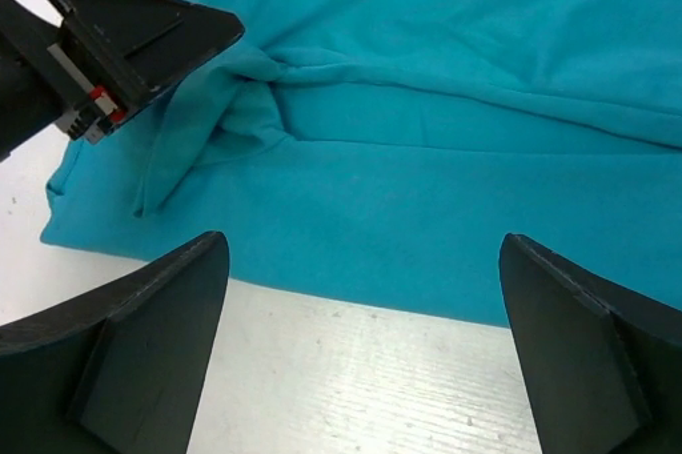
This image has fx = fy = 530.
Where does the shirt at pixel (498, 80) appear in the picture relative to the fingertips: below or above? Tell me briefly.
In the picture, the shirt at pixel (498, 80) is above the fingertips.
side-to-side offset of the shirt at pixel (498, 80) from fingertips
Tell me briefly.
From here, 3 inches right.
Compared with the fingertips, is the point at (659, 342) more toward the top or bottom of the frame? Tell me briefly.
The point at (659, 342) is nearer the bottom of the frame than the fingertips.
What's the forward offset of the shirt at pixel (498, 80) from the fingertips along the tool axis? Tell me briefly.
The shirt at pixel (498, 80) is 6 inches ahead.
